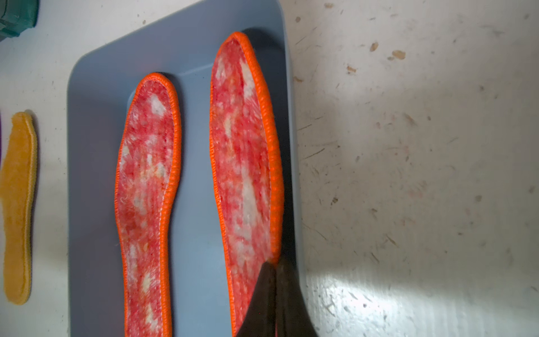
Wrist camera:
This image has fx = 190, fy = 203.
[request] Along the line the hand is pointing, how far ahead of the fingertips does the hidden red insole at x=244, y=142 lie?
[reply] 1.5in
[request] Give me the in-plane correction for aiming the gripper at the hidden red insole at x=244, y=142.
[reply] Left by 0.7in / up by 2.0in
